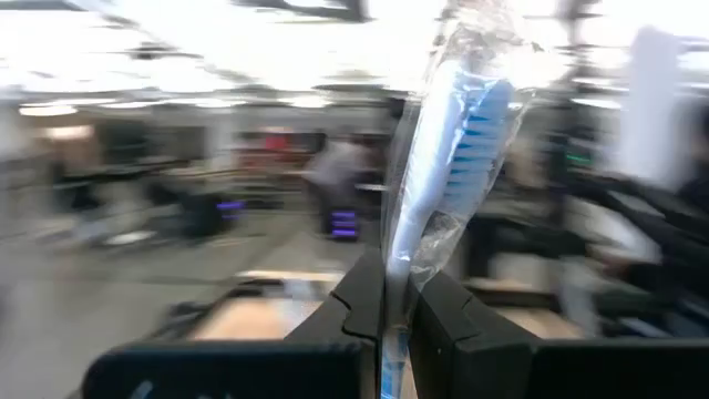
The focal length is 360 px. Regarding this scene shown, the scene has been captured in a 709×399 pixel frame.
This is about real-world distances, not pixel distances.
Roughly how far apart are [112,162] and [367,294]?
4046mm

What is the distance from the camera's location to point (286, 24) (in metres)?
3.40

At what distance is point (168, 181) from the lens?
3.54 metres

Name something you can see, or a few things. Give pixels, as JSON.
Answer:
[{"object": "plastic-wrapped toothbrush", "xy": [444, 166]}]

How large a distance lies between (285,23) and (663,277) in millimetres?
3501

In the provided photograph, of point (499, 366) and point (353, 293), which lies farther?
point (353, 293)

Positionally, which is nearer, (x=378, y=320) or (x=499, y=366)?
(x=499, y=366)

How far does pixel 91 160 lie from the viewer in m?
3.31

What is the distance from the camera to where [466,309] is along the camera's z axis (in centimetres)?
6.8

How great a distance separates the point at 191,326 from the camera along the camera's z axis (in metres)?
0.64

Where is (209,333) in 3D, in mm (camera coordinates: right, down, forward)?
(-254, 224, 613)

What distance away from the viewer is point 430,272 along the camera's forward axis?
0.08 meters

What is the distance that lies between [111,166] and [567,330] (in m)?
3.89

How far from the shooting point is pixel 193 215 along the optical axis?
3.62m

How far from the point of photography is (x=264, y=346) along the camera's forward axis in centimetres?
3.5

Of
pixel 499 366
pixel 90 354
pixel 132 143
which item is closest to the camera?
pixel 499 366

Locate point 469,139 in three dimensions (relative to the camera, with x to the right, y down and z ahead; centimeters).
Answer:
(2.3, -1.3, 7.2)

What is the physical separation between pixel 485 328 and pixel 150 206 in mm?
4028
